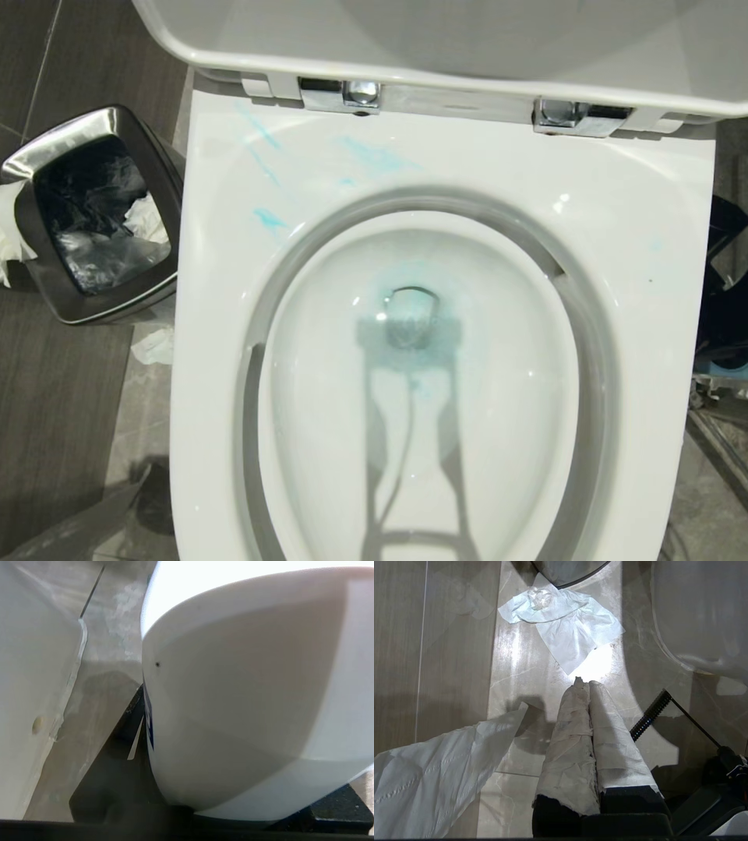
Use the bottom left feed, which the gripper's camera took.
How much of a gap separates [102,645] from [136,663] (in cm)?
4.5

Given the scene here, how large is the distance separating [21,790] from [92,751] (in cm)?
7.0

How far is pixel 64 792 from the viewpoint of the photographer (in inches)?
9.27

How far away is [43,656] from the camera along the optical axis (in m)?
0.230

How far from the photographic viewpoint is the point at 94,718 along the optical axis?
26.3 centimetres

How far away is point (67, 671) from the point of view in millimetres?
270

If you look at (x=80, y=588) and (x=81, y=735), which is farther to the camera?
(x=80, y=588)

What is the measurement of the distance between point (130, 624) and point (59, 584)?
10.6 cm

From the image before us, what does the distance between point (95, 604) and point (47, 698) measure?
14.3 centimetres

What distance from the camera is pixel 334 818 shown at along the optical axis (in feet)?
0.228

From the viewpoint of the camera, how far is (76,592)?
0.317 m

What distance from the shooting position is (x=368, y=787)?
22.3 centimetres

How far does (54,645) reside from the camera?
0.246 metres

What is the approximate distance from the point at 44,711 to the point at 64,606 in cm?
14.7

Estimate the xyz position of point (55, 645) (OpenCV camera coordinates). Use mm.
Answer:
(-133, -57, 247)

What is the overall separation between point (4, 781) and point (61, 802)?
0.173ft

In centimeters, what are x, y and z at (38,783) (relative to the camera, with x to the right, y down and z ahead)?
(-14.2, 7.9, 23.4)

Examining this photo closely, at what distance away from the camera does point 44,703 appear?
0.787ft

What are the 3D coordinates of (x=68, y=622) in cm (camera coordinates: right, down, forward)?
(-13.2, -8.7, 27.2)

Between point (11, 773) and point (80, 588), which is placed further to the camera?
point (80, 588)

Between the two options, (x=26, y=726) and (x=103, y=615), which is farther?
(x=103, y=615)
